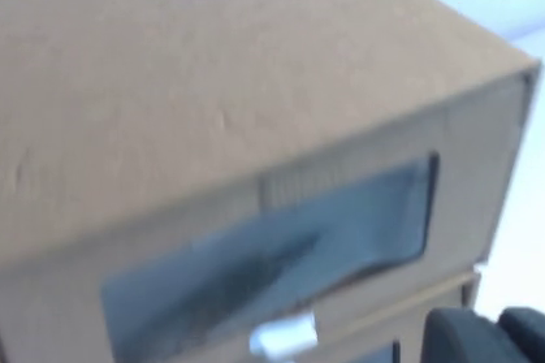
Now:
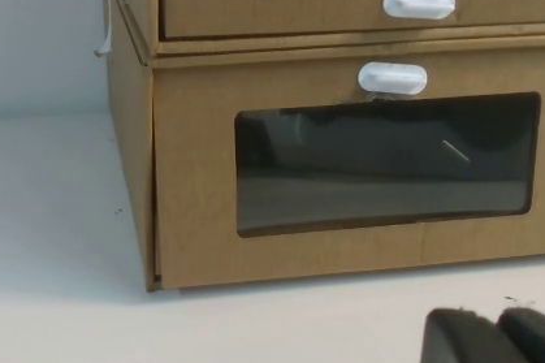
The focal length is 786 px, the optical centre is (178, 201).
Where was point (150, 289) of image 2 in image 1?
out of view
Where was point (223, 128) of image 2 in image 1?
out of view
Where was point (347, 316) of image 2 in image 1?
out of view
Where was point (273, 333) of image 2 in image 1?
out of view
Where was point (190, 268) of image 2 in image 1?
out of view
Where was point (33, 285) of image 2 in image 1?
out of view
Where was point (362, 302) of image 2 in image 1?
out of view
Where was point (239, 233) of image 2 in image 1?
out of view
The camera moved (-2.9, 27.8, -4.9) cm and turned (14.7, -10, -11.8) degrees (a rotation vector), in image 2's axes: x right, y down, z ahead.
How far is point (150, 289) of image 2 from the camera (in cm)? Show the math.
Match in image 1: out of view, so can't triangulate
Estimated depth ≈ 45.4 cm
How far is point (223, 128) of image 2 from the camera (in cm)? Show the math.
Match in image 1: out of view, so can't triangulate
Estimated depth ≈ 41.1 cm
